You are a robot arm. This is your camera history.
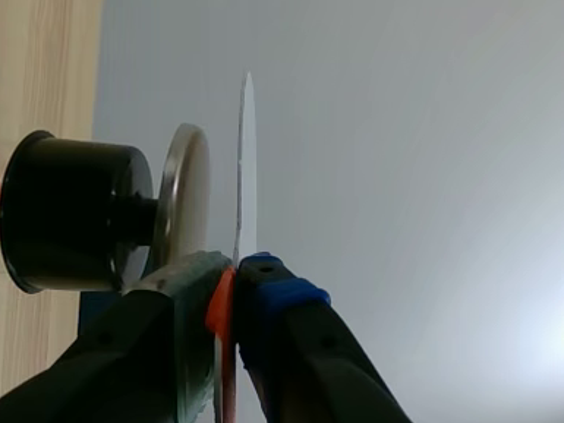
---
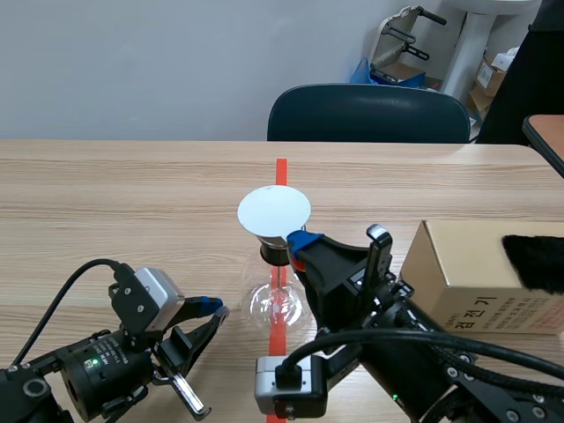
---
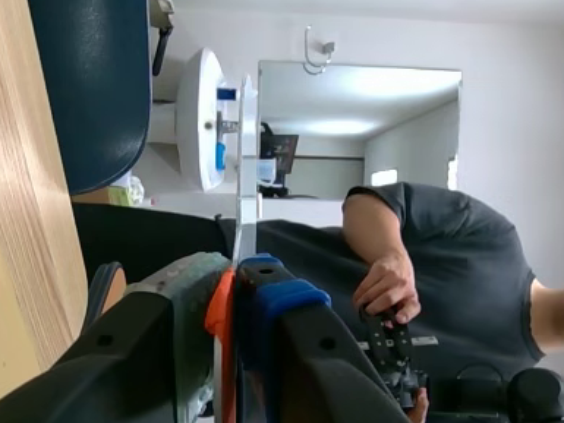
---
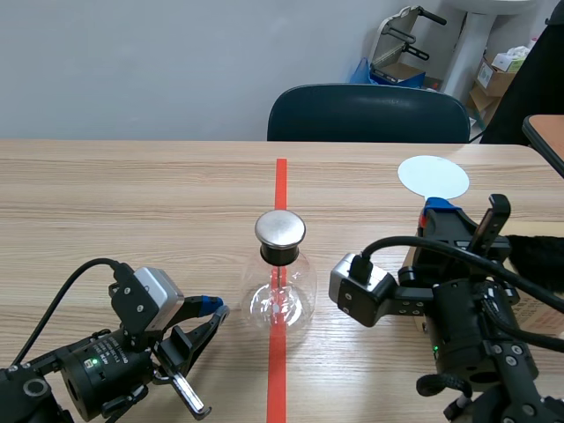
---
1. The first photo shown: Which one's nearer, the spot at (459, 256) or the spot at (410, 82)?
The spot at (410, 82), it seems.
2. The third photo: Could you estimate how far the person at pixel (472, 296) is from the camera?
That's 1.040 meters.
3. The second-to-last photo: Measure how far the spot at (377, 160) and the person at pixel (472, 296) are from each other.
Straight line: 2.227 meters.
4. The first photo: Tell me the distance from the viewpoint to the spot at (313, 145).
Approximately 1.223 meters.
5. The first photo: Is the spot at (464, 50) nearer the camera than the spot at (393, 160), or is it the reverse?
The spot at (464, 50) is in front.
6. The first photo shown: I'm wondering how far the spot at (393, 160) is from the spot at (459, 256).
That's roughly 0.396 meters.
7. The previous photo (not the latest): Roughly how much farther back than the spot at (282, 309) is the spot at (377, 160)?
Roughly 3.117 meters farther from the camera.
